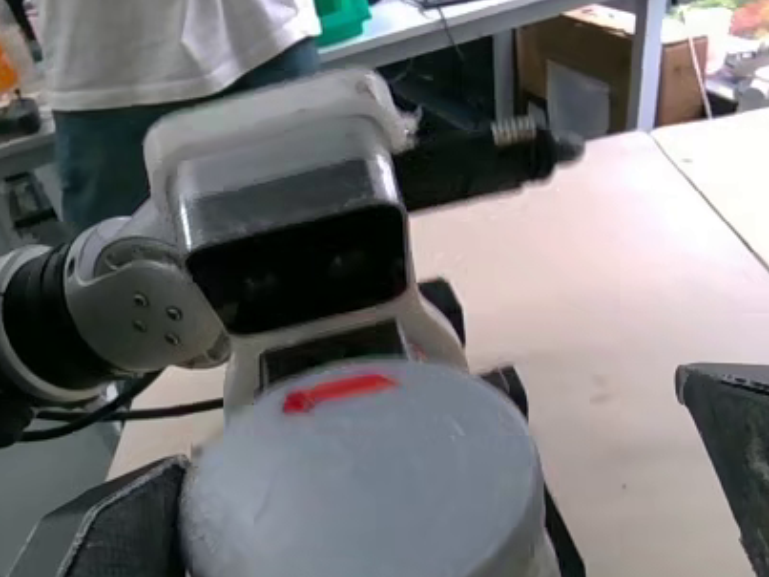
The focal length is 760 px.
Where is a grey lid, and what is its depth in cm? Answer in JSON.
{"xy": [361, 503], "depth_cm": 9.2}
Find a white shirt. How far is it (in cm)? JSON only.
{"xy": [170, 23], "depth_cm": 91.4}
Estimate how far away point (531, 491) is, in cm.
8.9
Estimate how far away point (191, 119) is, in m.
0.14
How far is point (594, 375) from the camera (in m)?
0.39
